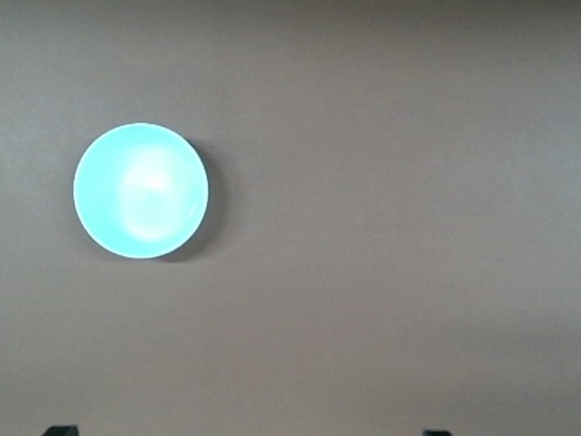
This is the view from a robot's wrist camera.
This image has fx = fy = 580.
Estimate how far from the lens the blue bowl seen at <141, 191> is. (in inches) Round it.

22 inches from the camera.

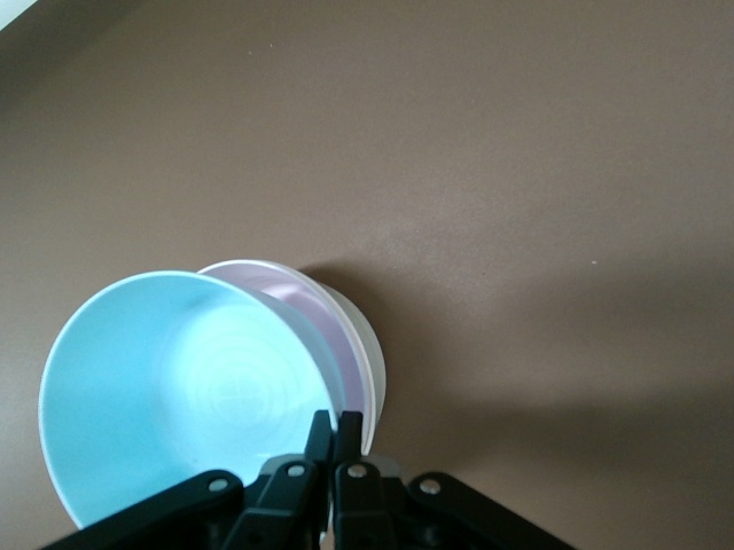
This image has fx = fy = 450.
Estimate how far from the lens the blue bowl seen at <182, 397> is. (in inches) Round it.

7 inches from the camera.

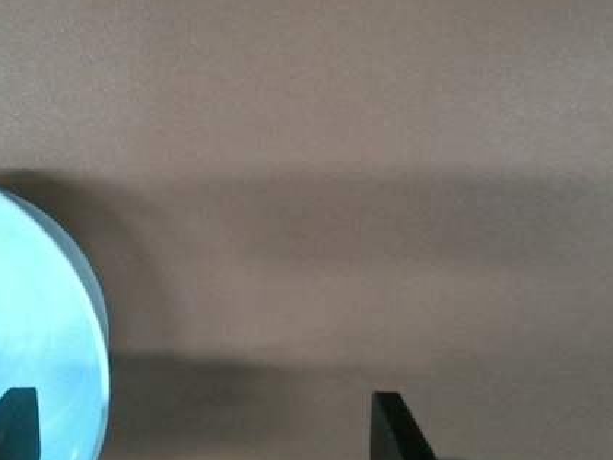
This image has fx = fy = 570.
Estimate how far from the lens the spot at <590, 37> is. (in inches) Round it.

7 inches from the camera.

